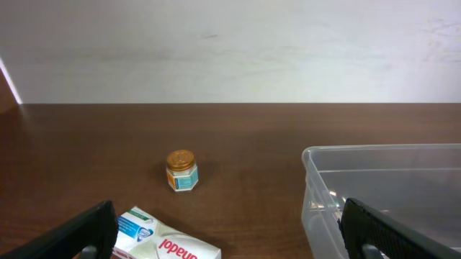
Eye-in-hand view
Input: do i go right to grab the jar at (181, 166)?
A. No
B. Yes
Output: A
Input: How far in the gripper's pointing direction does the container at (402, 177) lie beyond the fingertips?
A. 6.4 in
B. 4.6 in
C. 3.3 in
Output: A
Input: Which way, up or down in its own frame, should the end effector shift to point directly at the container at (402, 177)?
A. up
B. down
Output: B
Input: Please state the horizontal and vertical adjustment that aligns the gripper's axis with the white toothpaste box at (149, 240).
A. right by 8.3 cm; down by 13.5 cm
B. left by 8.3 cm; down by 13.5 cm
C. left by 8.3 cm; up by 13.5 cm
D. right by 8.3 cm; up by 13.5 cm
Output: B
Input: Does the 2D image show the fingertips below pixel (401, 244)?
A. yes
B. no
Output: B
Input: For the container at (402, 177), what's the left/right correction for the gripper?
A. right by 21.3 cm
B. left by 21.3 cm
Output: A
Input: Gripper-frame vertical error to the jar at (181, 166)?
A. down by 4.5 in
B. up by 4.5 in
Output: A
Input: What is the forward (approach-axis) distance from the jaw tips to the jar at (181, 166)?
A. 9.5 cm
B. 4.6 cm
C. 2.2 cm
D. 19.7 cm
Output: D
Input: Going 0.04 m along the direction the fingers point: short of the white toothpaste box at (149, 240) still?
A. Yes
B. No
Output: A
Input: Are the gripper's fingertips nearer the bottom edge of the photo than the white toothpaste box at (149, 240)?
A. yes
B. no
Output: B
